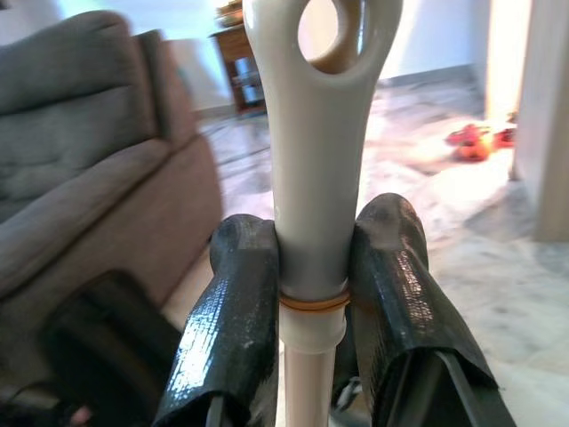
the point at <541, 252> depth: 1.085 metres
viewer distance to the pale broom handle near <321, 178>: 0.077 metres
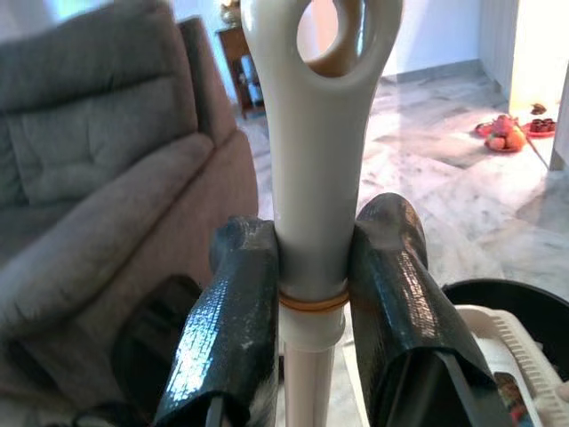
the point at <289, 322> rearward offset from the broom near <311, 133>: 0.029 metres
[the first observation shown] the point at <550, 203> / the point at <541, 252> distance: 0.154 metres
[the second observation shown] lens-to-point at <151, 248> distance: 0.829 metres
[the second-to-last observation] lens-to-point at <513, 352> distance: 0.852 metres
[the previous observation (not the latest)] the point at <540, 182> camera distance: 1.034 metres
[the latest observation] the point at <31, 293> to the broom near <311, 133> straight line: 0.746 metres
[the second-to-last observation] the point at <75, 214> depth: 0.871 metres
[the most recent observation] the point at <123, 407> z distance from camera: 0.801 metres
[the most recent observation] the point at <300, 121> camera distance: 0.070 metres
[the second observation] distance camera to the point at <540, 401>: 0.427 metres
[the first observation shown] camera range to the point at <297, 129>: 0.070 metres
